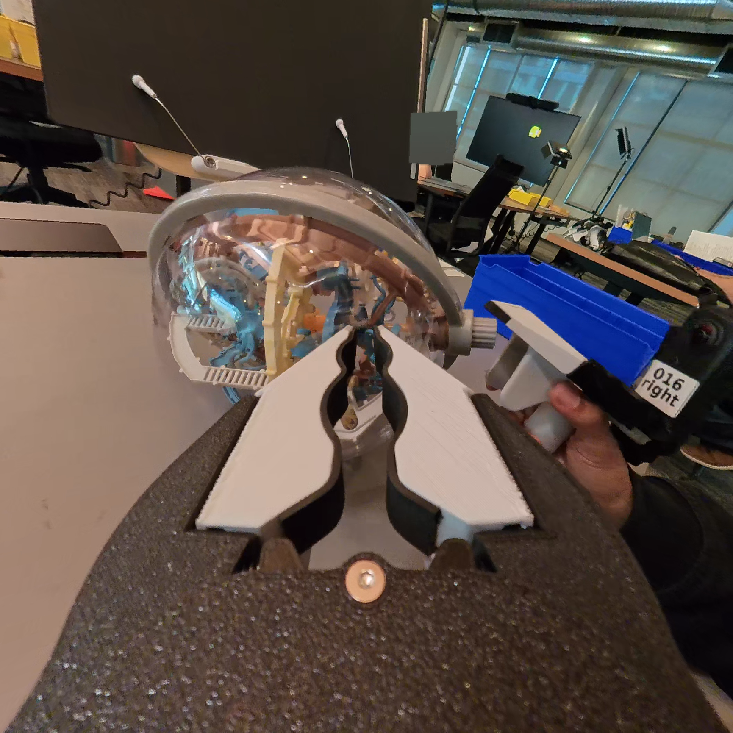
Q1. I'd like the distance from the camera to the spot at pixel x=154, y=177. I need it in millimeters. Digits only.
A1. 2788

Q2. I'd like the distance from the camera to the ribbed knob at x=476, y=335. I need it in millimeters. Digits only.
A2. 193

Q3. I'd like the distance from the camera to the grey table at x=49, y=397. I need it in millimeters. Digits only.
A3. 256

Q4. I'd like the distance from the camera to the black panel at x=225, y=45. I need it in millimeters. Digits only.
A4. 381

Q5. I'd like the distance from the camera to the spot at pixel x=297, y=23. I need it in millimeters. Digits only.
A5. 414

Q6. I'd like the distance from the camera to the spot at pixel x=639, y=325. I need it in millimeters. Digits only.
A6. 610

